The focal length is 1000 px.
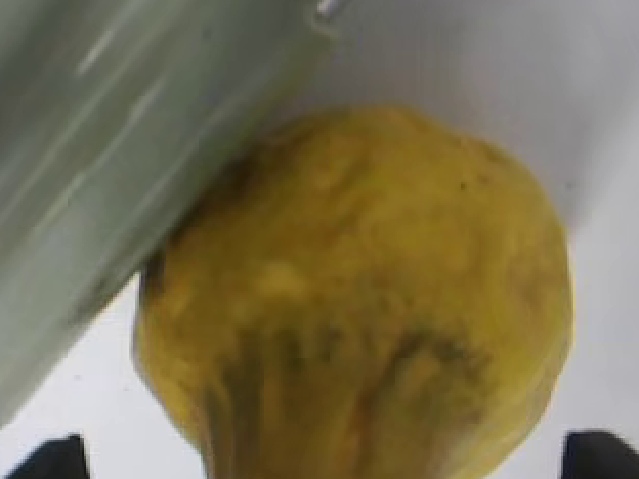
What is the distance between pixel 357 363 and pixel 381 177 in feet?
0.097

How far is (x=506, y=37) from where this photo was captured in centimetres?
19.3

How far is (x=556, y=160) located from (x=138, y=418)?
106 millimetres

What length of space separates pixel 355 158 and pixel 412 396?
0.123 feet

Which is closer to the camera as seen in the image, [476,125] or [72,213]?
[72,213]

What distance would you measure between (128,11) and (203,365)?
0.052m

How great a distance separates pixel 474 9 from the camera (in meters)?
0.192

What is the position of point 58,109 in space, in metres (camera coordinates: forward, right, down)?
(0.138, -0.035, -0.018)

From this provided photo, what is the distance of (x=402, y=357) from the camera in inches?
5.67

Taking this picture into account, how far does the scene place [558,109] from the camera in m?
0.197

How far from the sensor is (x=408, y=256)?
149mm

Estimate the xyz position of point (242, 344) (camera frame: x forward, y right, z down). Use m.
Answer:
(0.146, -0.011, 0.015)

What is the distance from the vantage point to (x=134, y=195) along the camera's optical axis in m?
0.149

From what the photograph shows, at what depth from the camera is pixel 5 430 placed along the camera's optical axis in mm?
225

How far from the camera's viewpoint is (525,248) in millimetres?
163

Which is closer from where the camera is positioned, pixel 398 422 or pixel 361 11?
pixel 398 422

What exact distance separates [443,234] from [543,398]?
0.136ft

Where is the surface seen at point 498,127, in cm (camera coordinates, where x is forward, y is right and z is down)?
(19.9, 3.5, -2.2)

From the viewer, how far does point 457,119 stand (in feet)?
0.651

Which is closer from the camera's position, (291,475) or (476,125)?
(291,475)
